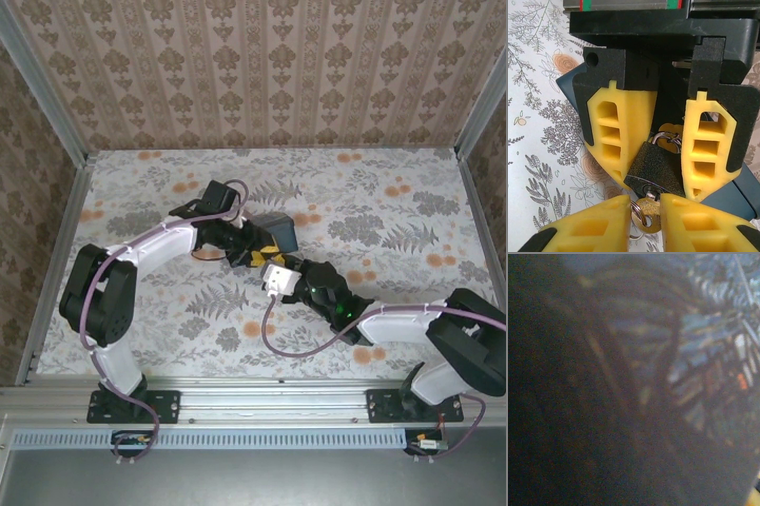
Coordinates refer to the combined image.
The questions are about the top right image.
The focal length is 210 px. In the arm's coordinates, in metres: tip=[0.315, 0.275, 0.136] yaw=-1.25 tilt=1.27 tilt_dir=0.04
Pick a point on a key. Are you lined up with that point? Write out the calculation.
Key: at (650, 216)
Where the gripper would land, going straight down: (639, 206)
Offset right in the picture ≈ 0.006 m
Offset up in the picture ≈ -0.003 m
Picture right, in the arm's axes = (cos(yaw), sin(yaw)) = (cos(-1.25), sin(-1.25)) = (0.315, -0.949)
Picture up, in the arm's axes = (-sin(yaw), cos(yaw)) = (0.949, 0.315)
Move = offset right * picture right + offset up * picture up = 0.006 * (0.315, -0.949) + (-0.003) * (0.949, 0.315) = (-0.001, -0.007) m
Goal = tip + move = (0.315, 0.275) + (-0.001, -0.007) = (0.314, 0.268) m
Length of the move = sqrt((-0.001)^2 + (-0.007)^2) = 0.007 m
Lined up (within 0.02 m)? 0.007 < 0.02, so yes
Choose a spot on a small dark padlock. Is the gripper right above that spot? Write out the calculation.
Small dark padlock: at (655, 167)
Where the gripper would land, going straight down: (639, 206)
Offset right in the picture ≈ 0.003 m
Offset up in the picture ≈ 0.019 m
Picture right, in the arm's axes = (cos(yaw), sin(yaw)) = (cos(-1.25), sin(-1.25)) = (0.315, -0.949)
Picture up, in the arm's axes = (-sin(yaw), cos(yaw)) = (0.949, 0.315)
Move = offset right * picture right + offset up * picture up = 0.003 * (0.315, -0.949) + 0.019 * (0.949, 0.315) = (0.019, 0.003) m
Goal = tip + move = (0.315, 0.275) + (0.019, 0.003) = (0.334, 0.278) m
Length of the move = sqrt(0.019^2 + 0.003^2) = 0.019 m
Lined up (within 0.02 m)? 0.019 < 0.02, so yes
